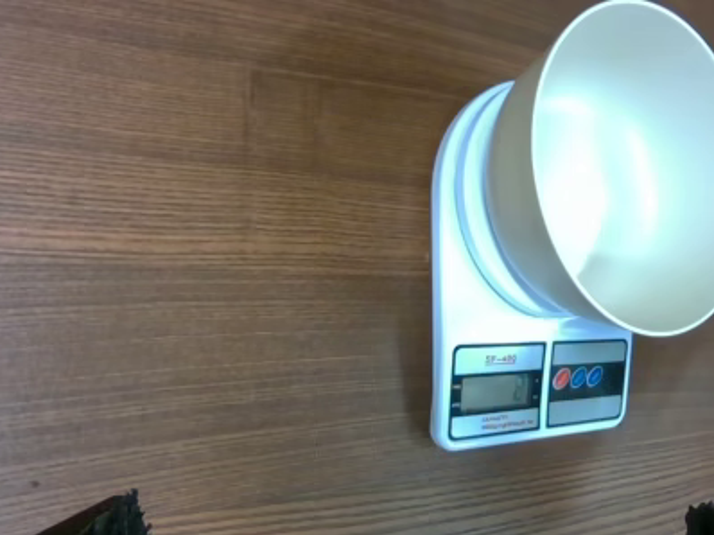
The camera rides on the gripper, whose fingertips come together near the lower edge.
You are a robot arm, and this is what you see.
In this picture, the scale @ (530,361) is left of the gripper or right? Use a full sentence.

In the photo, the scale @ (530,361) is found to the right of the gripper.

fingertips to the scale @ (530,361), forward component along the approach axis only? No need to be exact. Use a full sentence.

To be level with the scale @ (530,361), the gripper must still advance 24 centimeters.

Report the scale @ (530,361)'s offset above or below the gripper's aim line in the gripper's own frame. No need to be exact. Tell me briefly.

It's 10 centimeters down.

